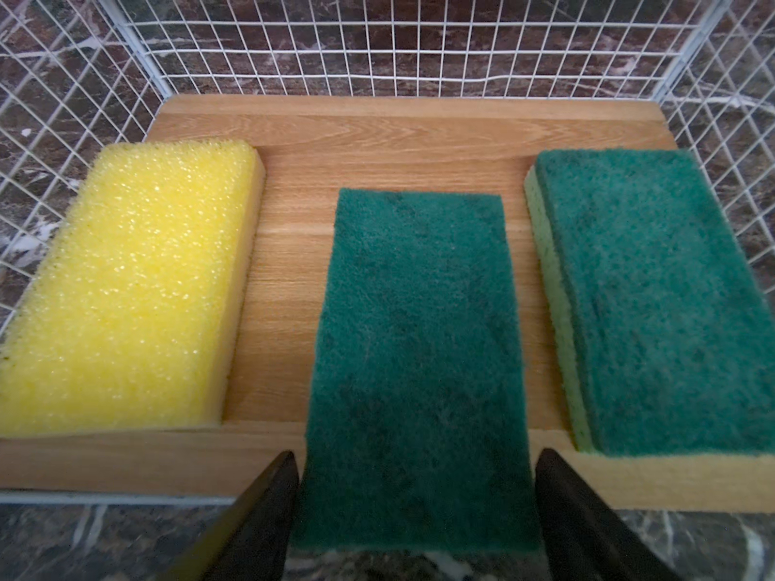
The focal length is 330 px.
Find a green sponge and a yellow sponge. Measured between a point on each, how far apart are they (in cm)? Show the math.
Green sponge: pixel (418, 477), depth ≈ 9.3 cm
Yellow sponge: pixel (114, 356), depth ≈ 10.9 cm
Gap across the image ≈ 10.5 cm
Depth gap = 10.9 - 9.3 = 1.6 cm
Total distance = √(gap across the image² + depth gap²) = √(10.5² + 1.6²) = 10.6 cm
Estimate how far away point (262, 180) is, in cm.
16.2
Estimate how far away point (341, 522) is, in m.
0.089
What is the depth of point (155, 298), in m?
0.117
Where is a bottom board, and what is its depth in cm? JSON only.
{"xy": [331, 144], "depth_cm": 17.8}
